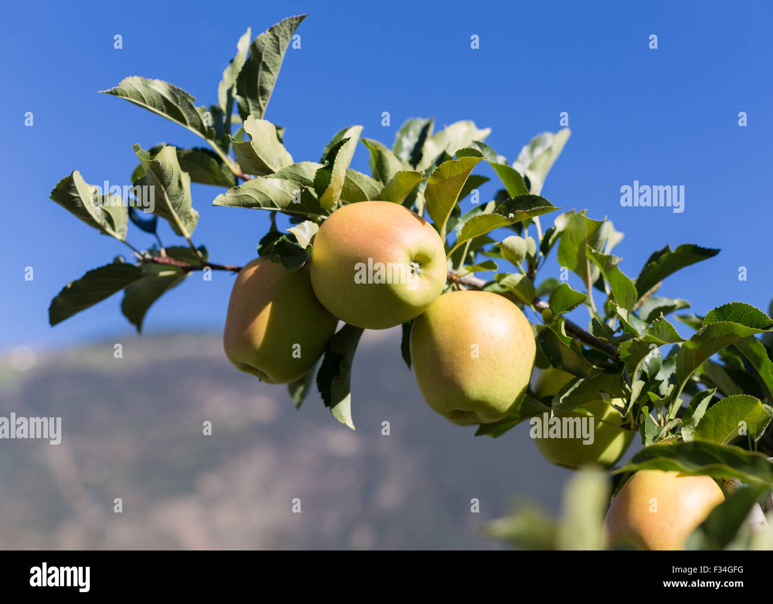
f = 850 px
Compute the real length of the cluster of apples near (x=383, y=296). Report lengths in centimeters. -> ~17.0cm
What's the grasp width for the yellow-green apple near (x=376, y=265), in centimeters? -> ~7.2cm
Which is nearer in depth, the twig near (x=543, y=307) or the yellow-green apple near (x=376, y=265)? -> the yellow-green apple
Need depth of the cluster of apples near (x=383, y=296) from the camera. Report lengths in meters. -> ~0.445m
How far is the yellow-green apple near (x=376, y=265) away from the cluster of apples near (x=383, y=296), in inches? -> ~0.7in
